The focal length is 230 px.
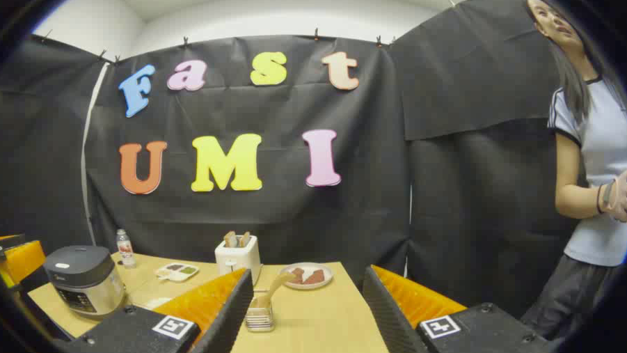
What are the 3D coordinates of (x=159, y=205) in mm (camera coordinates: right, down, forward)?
(-794, 159, 941)

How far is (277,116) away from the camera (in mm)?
1112

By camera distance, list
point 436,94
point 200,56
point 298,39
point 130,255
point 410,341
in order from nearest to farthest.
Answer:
point 410,341
point 130,255
point 436,94
point 200,56
point 298,39

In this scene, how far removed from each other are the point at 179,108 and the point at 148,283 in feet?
3.256

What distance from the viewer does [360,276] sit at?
1.045 metres

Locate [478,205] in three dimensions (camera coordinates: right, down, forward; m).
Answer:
(0.662, 0.120, 0.710)

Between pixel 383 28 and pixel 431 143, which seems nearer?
pixel 431 143

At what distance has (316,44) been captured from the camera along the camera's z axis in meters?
1.203

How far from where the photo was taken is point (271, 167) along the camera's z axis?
3.473ft

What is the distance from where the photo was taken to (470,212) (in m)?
0.741

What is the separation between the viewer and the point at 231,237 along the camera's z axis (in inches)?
29.47

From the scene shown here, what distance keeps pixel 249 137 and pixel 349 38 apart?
103.3 cm

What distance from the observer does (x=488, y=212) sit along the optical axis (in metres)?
0.661

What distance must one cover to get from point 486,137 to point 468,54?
461mm

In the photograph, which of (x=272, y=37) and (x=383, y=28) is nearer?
(x=272, y=37)

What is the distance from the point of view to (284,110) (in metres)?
1.117

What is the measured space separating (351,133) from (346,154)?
129 mm

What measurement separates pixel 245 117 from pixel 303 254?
2.766 ft

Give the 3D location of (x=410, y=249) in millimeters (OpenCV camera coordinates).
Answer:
(515, 428, 1034)

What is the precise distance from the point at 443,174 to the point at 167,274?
1279mm

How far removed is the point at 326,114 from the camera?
3.670 ft

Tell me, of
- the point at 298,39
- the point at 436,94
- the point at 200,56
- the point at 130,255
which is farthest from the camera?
the point at 298,39

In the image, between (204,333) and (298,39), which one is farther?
(298,39)
